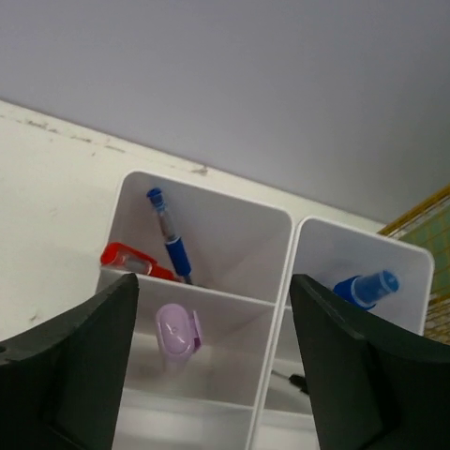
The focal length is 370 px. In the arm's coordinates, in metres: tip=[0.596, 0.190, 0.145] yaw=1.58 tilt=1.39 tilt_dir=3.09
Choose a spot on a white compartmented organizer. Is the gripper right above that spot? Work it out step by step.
White compartmented organizer: at (195, 187)
Where the gripper would land: (154, 359)
Gap right in the picture ≈ -0.004 m
Gap up in the picture ≈ 0.060 m
Picture right, in the arm's axes = (cos(yaw), sin(yaw)) = (cos(1.58), sin(1.58)) = (-0.009, 1.000)
Picture up, in the arm's axes = (-sin(yaw), cos(yaw)) = (-1.000, -0.009)
Move = gap right × picture right + gap up × picture up = -0.004 × (-0.009, 1.000) + 0.060 × (-1.000, -0.009) = (-0.060, -0.005) m
Target = tip + move = (0.596, 0.190) + (-0.060, -0.005) = (0.536, 0.185) m
Length of the move = √((-0.060)² + (-0.005)²) = 0.060 m
Lined up (within 0.02 m)? 0.060 ≥ 0.02, so no
